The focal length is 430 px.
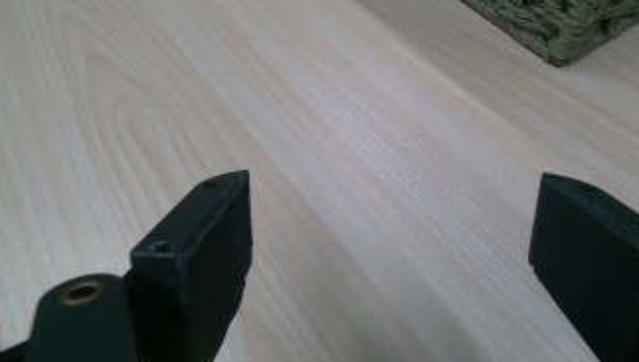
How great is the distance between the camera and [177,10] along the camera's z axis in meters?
0.233

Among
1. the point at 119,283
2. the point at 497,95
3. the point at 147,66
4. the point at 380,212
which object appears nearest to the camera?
the point at 119,283

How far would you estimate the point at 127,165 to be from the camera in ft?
0.594

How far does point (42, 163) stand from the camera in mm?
186

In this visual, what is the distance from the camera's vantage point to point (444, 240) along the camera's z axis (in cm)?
14.8

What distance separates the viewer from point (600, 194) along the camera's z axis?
0.266 ft

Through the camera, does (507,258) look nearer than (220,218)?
No

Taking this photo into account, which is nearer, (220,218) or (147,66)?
(220,218)

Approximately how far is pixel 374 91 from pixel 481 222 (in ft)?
0.242

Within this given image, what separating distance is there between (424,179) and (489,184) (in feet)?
0.080

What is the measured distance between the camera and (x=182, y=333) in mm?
70

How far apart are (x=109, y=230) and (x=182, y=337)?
11.0 centimetres

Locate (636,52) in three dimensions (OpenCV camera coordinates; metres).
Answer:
(0.145, -0.059, 0.184)

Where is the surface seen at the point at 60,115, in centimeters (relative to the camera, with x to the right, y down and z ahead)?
(-11.6, -3.0, 20.0)

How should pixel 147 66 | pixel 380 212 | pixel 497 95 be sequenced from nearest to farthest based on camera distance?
pixel 380 212 → pixel 497 95 → pixel 147 66

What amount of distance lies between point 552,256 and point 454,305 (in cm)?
5.3

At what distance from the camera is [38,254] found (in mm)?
164

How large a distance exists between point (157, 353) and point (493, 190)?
126 mm

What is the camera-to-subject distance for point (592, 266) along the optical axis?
0.075 meters

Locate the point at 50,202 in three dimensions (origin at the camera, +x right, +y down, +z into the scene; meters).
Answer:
(-0.105, 0.008, 0.175)

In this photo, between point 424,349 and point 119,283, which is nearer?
point 119,283

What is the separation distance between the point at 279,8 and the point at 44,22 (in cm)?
12.8

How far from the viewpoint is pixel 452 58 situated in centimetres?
19.4
